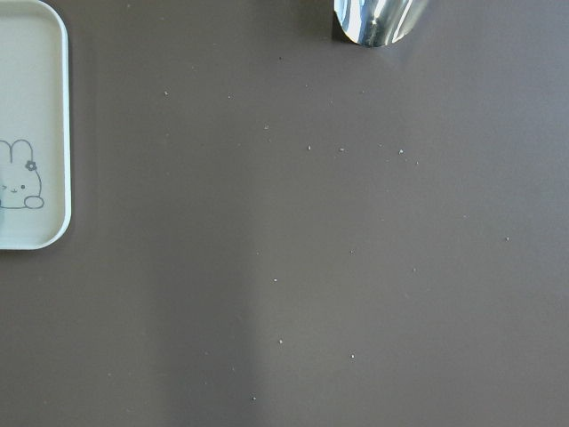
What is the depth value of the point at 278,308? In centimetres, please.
It's 37.3 centimetres away.
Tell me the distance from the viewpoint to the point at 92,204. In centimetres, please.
Its depth is about 37.5 centimetres.
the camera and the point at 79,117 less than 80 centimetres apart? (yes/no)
yes
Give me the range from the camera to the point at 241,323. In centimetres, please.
About 37.4 centimetres from the camera.
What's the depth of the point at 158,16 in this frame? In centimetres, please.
36.9 centimetres or so.
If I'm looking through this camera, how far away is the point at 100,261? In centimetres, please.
I'd say 37.7 centimetres.
